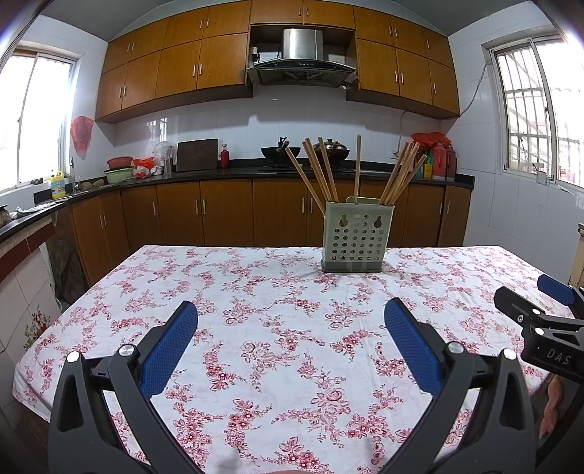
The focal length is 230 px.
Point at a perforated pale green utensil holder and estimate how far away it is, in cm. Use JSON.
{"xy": [356, 229], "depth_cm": 41.1}
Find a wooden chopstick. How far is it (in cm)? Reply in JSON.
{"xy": [335, 196], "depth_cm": 39.1}
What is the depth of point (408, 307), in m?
0.320
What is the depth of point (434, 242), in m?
1.685
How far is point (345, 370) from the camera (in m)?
0.214
